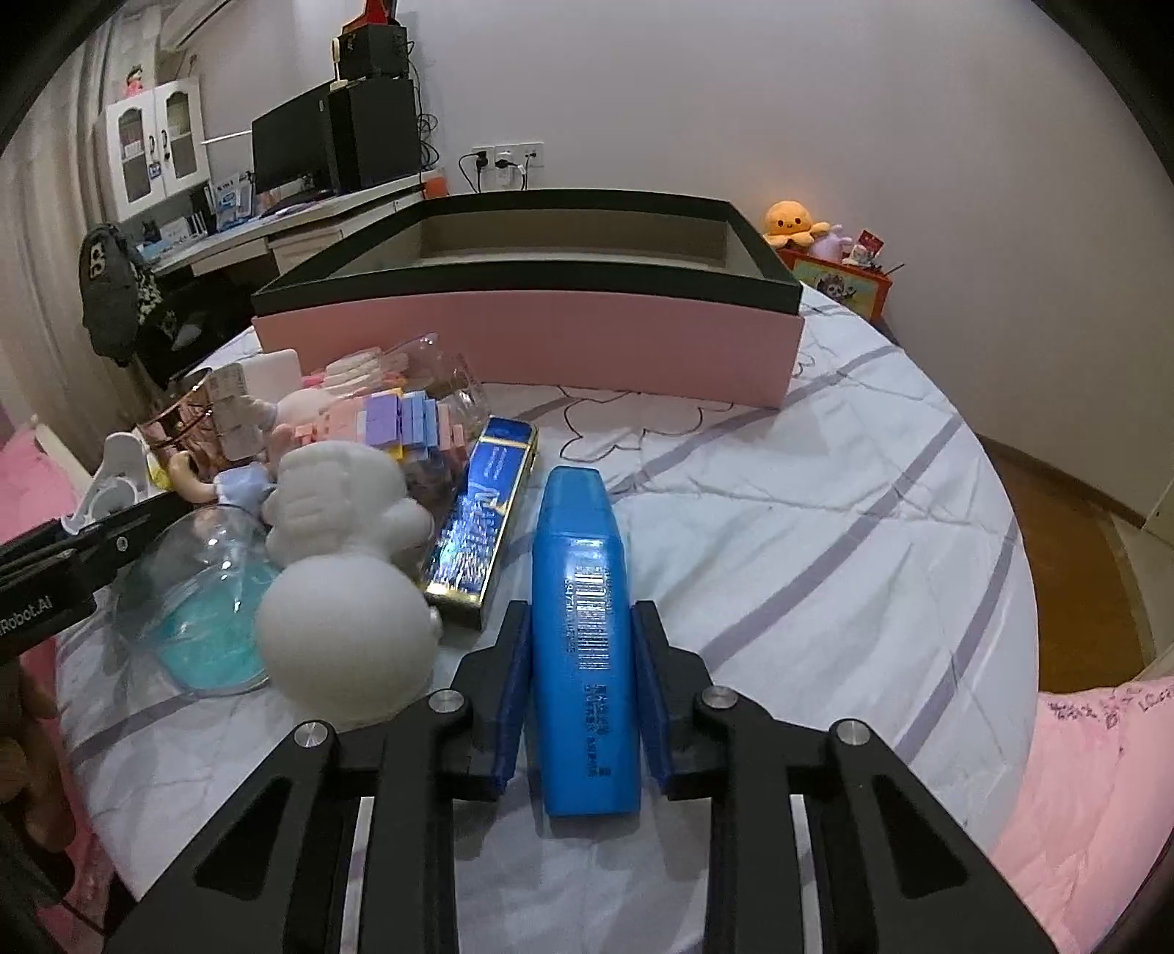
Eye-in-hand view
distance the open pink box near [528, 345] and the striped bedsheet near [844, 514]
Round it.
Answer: 15 centimetres
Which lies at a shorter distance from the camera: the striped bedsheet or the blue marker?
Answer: the blue marker
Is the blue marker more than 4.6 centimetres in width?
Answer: no
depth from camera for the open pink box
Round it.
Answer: 19 centimetres
